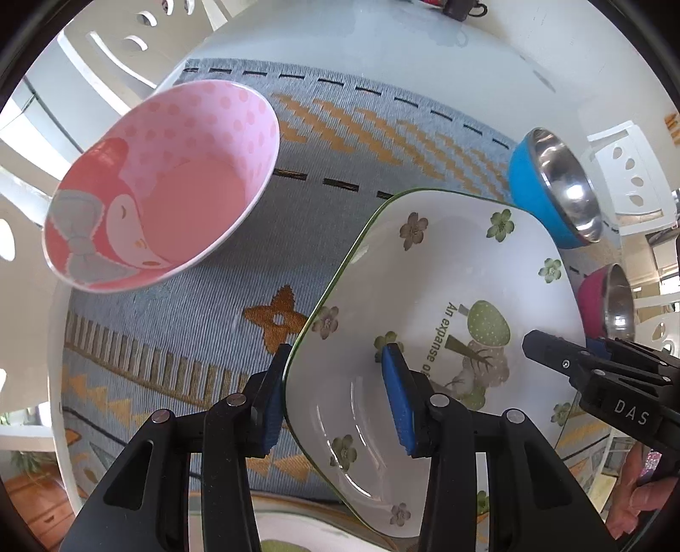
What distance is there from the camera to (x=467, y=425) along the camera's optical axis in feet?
0.216

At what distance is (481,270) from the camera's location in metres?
0.150

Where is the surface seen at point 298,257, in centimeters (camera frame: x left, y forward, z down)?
(2.6, 18.1, -1.6)

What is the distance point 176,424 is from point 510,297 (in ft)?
0.643

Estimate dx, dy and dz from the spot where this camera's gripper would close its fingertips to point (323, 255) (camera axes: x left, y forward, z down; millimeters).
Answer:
(9, 54, -52)

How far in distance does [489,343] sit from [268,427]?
14.4cm

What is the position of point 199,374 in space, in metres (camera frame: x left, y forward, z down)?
(0.090, 0.148, 0.062)

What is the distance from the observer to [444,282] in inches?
5.80

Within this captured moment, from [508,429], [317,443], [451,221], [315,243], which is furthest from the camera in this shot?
[315,243]

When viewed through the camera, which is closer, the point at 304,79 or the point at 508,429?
the point at 508,429

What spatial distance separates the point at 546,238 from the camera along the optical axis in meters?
0.136

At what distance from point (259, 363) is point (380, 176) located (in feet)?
0.577

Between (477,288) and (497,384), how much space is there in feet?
0.228

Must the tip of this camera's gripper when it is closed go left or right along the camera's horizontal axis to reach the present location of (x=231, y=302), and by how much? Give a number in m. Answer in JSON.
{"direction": "left", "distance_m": 0.070}

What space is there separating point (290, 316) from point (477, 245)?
128mm

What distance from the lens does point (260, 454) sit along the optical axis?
2.70 inches

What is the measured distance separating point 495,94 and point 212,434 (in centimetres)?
54.0

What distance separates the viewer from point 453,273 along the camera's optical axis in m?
0.148

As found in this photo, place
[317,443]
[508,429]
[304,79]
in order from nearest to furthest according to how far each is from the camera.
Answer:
1. [508,429]
2. [317,443]
3. [304,79]

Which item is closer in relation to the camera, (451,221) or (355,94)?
(451,221)

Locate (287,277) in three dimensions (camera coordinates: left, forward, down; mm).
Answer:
(33, 176, -2)

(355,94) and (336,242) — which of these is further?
(355,94)

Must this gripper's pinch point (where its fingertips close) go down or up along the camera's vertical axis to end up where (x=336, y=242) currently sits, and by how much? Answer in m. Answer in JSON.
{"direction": "up", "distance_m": 0.062}

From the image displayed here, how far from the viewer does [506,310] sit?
15.1 centimetres

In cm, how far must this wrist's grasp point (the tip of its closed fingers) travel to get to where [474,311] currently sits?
9.1

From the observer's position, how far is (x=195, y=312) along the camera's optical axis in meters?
0.159

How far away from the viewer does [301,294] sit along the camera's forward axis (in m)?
0.175
